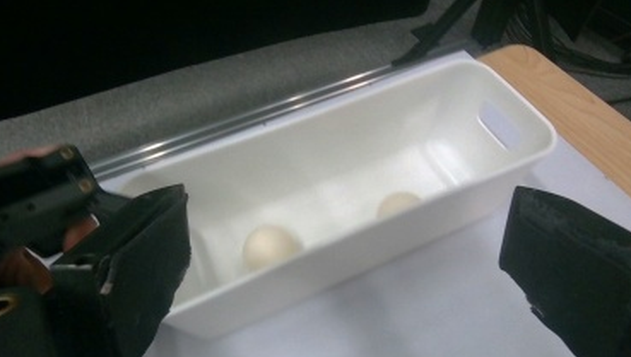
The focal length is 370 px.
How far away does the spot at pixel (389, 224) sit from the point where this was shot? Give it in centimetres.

About 22.1 cm.

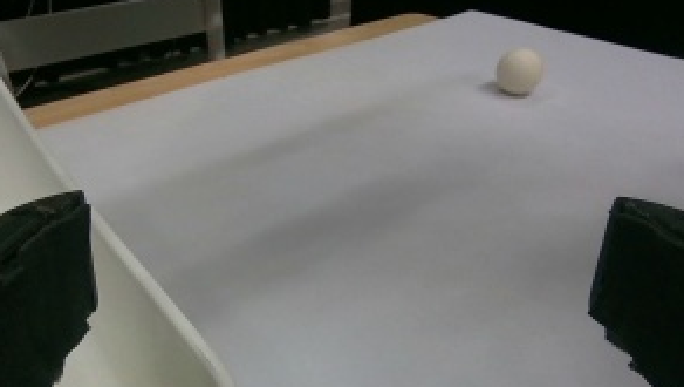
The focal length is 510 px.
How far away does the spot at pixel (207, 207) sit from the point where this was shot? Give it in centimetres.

About 31.2 cm.

